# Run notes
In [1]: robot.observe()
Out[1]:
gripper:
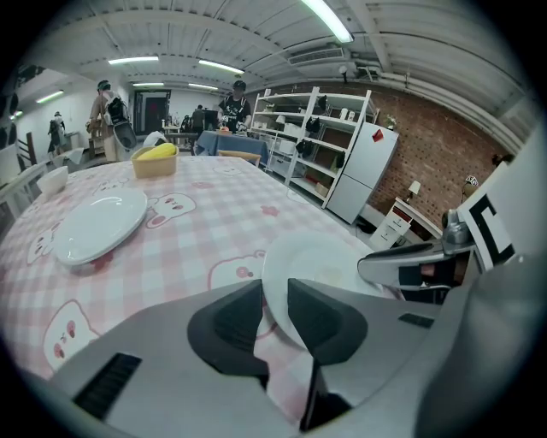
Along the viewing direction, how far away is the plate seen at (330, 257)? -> It's roughly 15.2 centimeters from the lens.
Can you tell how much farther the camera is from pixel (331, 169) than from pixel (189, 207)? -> 222.0 centimeters behind.
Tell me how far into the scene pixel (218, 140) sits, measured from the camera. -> Approximately 118.6 centimeters.
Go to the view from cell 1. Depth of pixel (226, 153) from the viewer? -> Maybe 102.2 centimeters.
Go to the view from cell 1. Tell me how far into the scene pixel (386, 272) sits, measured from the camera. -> Estimated at 10.8 centimeters.
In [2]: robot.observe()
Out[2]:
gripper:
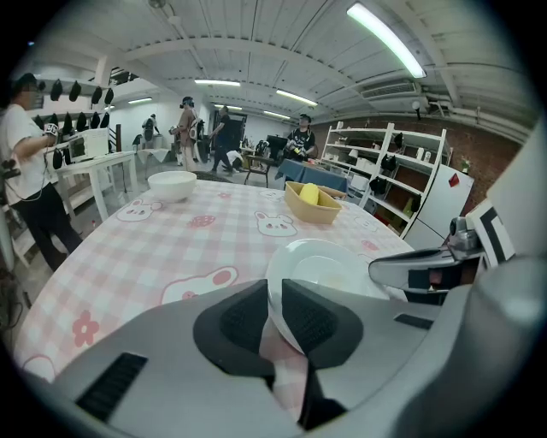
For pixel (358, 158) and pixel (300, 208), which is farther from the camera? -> Pixel (358, 158) is more distant.
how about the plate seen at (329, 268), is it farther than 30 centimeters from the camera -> No
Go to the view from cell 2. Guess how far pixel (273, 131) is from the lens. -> Its depth is about 540.8 centimeters.
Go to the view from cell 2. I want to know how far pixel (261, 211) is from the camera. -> Pixel (261, 211) sits about 28.2 centimeters away.
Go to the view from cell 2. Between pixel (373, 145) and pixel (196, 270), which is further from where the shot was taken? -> Pixel (373, 145) is farther.
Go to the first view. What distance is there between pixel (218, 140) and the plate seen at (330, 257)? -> Approximately 148.8 centimeters.
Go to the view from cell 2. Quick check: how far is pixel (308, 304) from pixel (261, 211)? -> Around 22.4 centimeters, point to point.
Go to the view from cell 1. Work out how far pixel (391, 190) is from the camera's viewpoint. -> I'd say 181.5 centimeters.
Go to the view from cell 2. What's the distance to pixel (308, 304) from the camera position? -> Looks like 7.3 centimeters.
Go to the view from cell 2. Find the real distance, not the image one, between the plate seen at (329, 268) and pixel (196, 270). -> Roughly 15.8 centimeters in a straight line.
